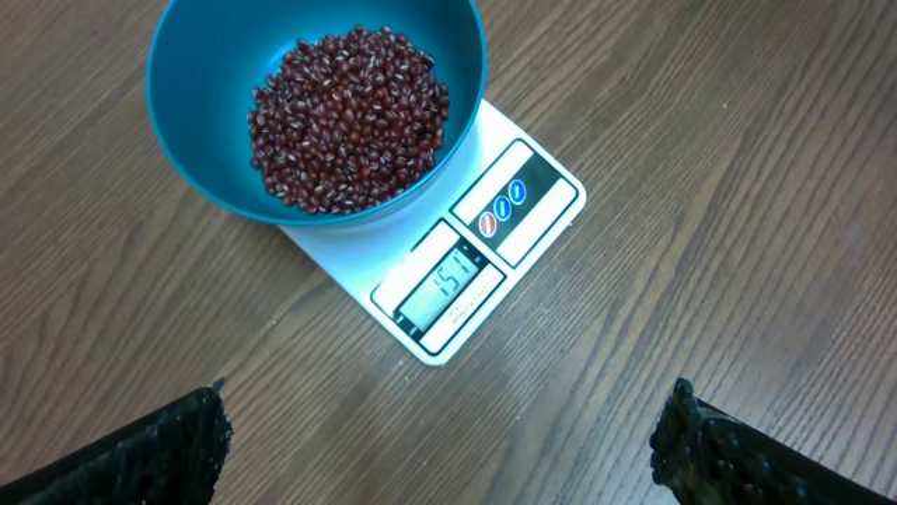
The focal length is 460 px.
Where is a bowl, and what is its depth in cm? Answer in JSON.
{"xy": [198, 70], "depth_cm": 24.7}
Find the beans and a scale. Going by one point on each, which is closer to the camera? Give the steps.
Beans: pixel (352, 118), depth ~ 25.6 cm
Scale: pixel (540, 198), depth ~ 29.1 cm
Comparison: 25.6 < 29.1
Closer: beans
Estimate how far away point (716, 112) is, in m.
0.319
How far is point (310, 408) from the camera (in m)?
0.284
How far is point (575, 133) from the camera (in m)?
0.318
